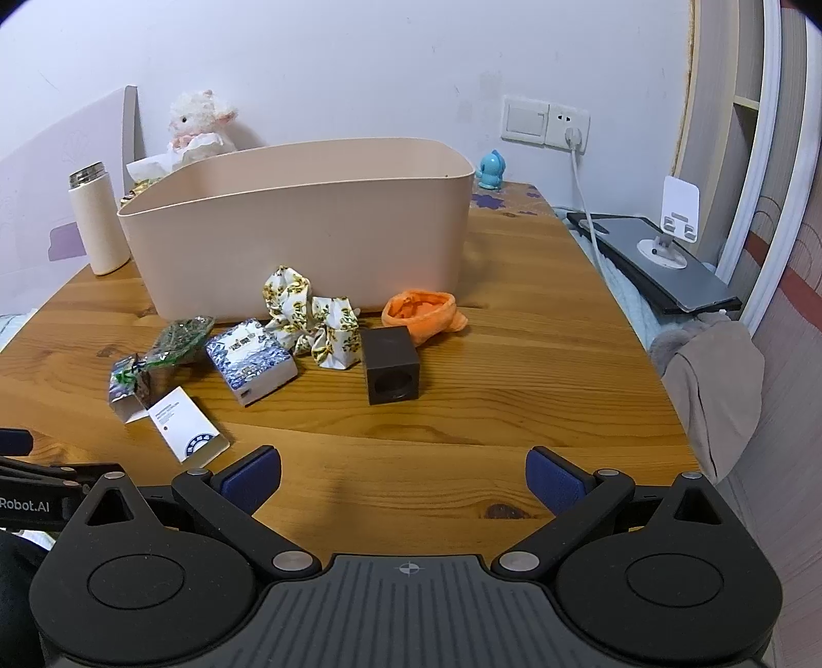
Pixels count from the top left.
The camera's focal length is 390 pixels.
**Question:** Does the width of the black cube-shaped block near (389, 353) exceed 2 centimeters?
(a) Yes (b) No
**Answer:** a

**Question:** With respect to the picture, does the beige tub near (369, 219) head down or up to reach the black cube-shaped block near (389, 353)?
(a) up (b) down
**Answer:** b

